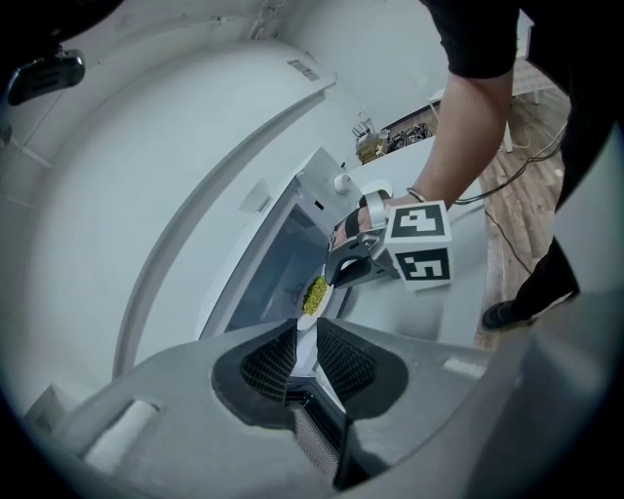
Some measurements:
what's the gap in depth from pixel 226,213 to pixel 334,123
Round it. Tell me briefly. The camera's distance to pixel 334,123 is greater than its distance to pixel 226,213 by 81 cm.
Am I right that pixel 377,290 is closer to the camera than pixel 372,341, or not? no
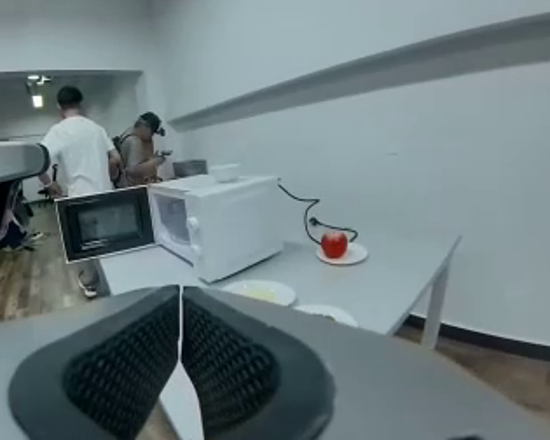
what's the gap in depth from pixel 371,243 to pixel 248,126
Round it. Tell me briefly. The camera's distance to pixel 248,126 is greater than its distance to pixel 371,243 by 116 cm.
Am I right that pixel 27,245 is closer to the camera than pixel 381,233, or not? no
